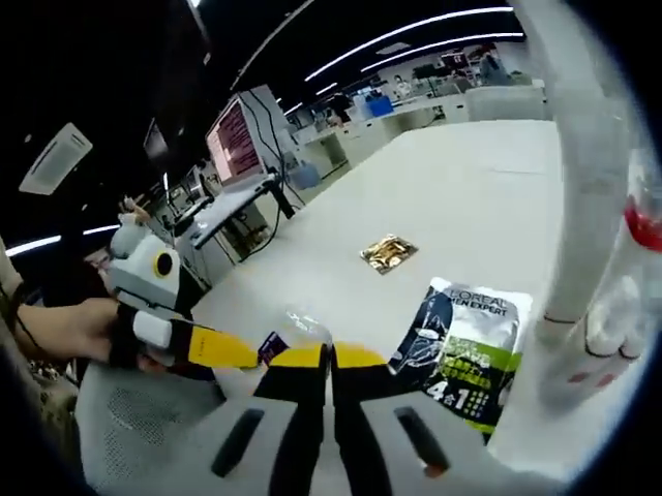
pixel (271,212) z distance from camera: 219 cm
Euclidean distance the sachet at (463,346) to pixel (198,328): 21 cm
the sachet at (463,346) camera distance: 15 cm
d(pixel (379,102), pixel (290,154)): 186 cm
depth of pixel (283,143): 355 cm
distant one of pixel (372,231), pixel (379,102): pixel (379,102)
